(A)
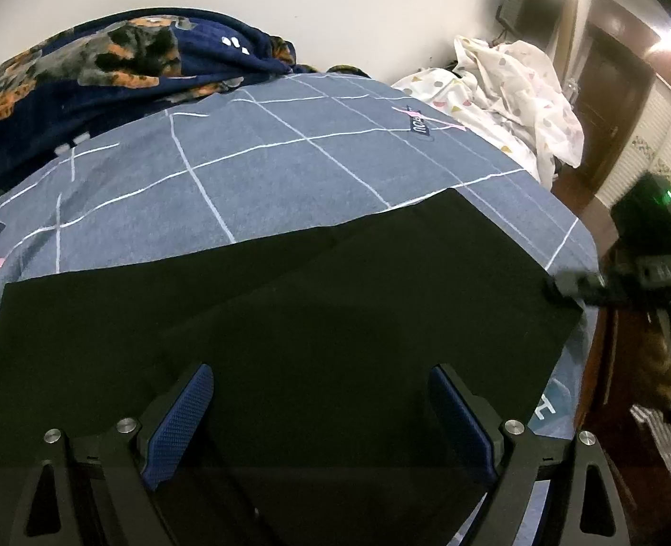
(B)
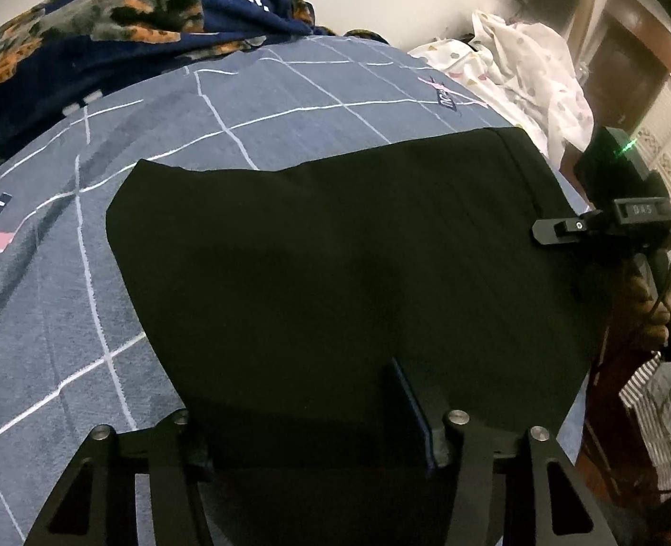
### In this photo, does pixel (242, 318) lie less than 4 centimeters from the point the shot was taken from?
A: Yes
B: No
B: No

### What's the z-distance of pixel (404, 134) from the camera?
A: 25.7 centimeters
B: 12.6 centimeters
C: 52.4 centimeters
A: 25.7 centimeters

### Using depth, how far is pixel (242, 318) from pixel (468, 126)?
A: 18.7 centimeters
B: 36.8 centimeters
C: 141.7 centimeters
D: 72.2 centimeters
B: 36.8 centimeters

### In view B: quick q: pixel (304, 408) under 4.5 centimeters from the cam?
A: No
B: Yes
A: No

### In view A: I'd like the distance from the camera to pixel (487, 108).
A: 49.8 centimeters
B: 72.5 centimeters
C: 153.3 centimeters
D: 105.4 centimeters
B: 72.5 centimeters

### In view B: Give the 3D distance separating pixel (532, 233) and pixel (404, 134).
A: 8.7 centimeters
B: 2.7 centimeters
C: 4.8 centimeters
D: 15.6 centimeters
D: 15.6 centimeters

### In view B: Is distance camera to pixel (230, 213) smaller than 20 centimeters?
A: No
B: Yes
B: Yes

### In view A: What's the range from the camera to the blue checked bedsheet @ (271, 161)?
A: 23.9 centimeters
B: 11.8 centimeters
A: 23.9 centimeters

